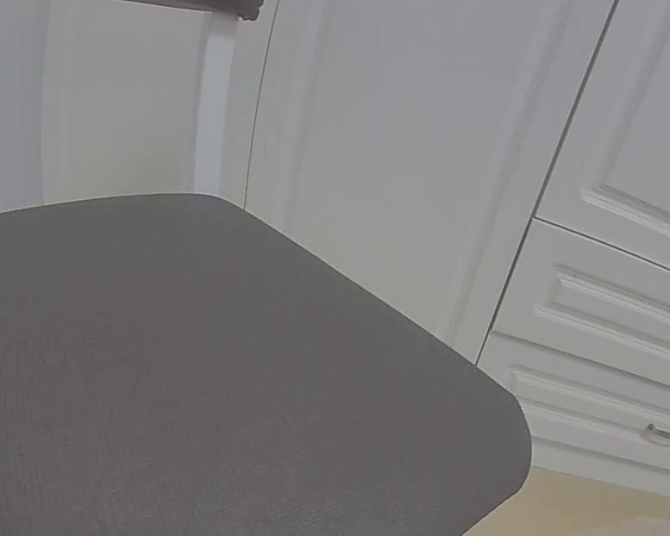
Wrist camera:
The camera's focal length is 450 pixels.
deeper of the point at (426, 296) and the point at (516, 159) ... point at (426, 296)
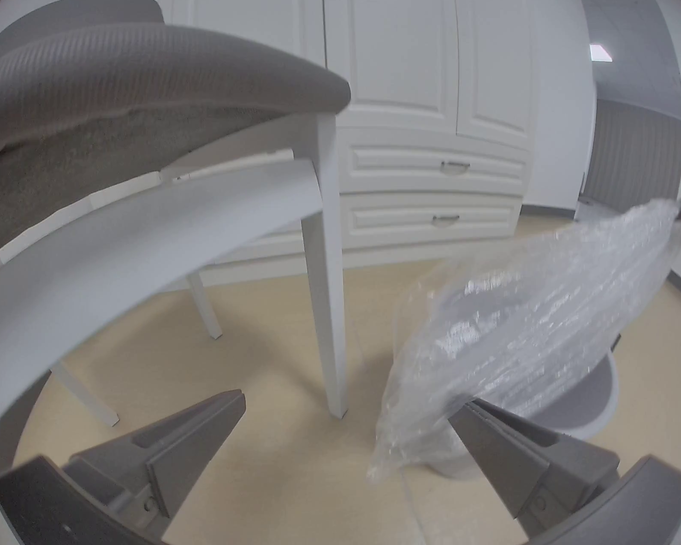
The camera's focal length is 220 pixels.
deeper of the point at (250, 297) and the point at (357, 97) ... point at (250, 297)
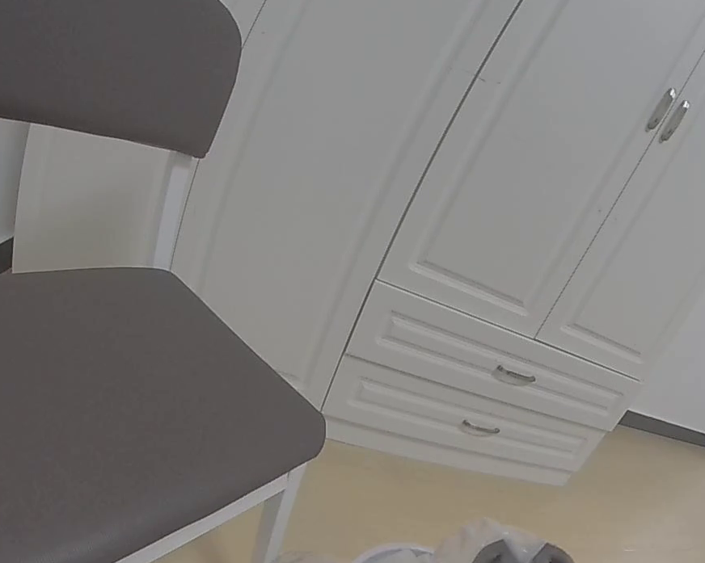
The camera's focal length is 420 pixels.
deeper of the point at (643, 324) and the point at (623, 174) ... point at (643, 324)
